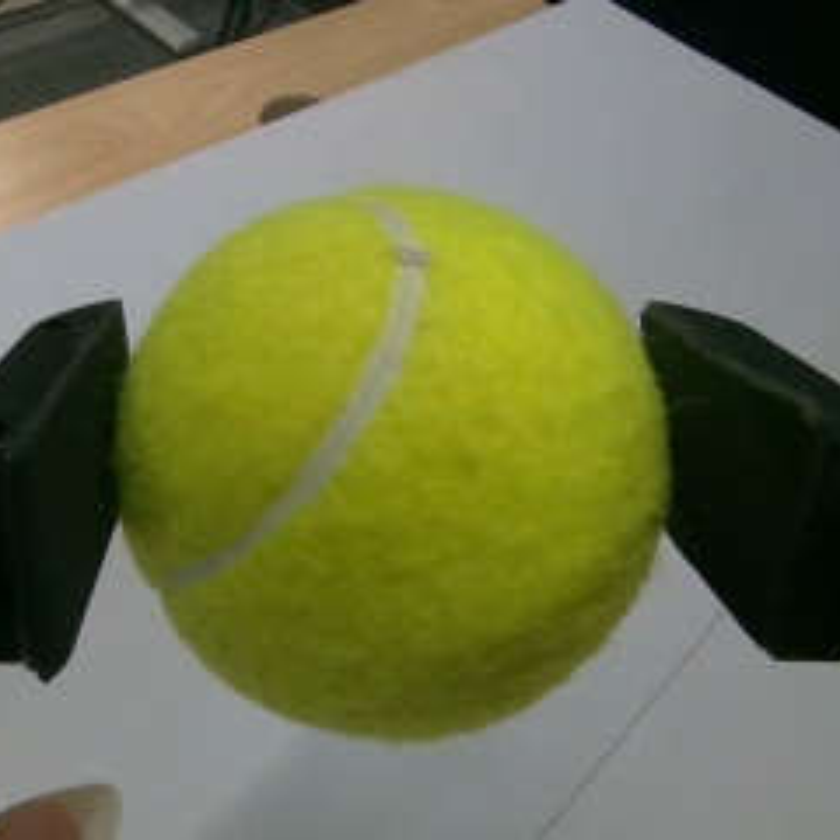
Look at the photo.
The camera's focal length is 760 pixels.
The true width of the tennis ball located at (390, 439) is 6 cm.
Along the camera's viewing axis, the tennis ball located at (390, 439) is 6 cm out.
